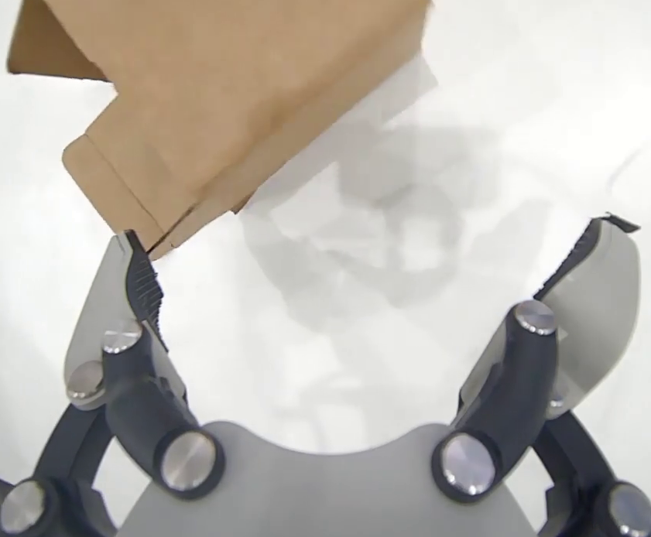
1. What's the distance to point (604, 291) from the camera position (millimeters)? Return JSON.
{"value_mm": 78}
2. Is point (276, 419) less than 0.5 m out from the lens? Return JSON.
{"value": true}
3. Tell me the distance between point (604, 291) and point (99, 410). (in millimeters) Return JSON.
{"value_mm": 112}
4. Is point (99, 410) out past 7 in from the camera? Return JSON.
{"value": false}
